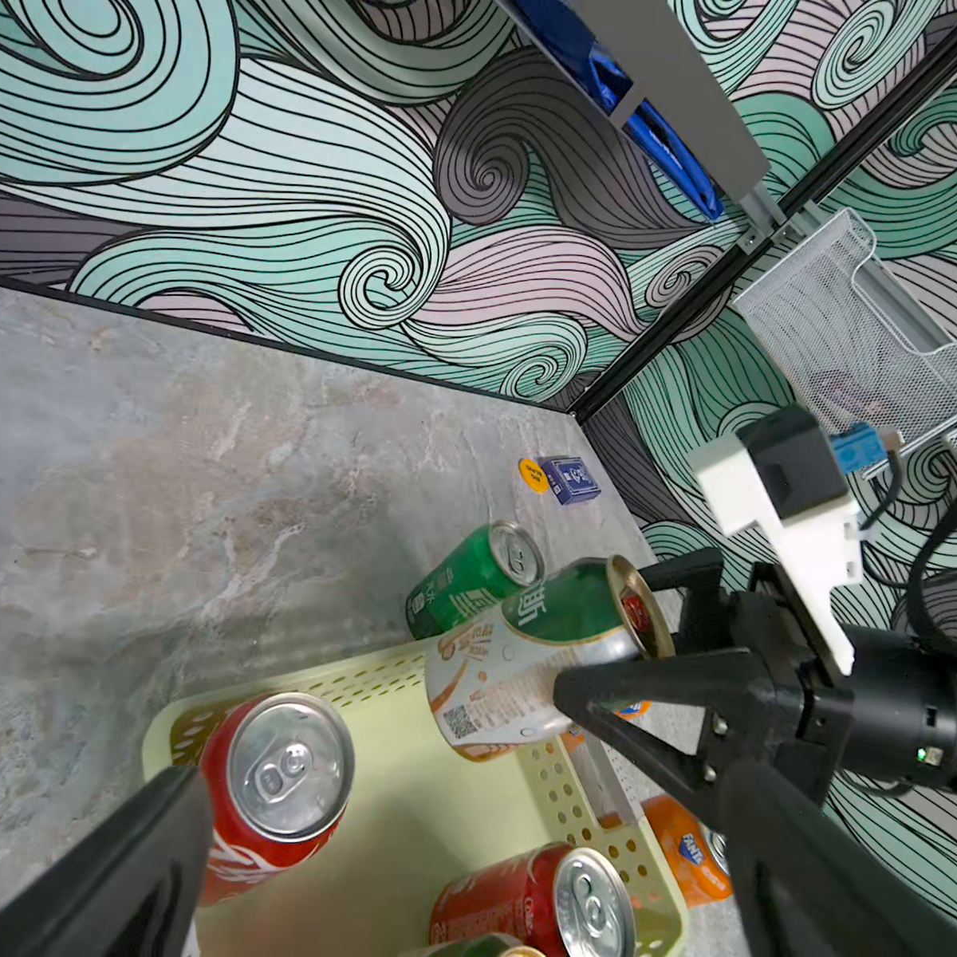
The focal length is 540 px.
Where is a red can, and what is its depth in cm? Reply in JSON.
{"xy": [279, 762], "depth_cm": 21.9}
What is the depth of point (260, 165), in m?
0.45
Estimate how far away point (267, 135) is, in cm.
43.1
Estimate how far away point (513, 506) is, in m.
0.65
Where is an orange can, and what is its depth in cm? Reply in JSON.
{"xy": [694, 848], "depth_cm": 35.5}
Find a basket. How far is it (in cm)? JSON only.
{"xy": [859, 373], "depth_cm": 63.2}
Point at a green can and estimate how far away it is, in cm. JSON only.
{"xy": [492, 566], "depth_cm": 38.8}
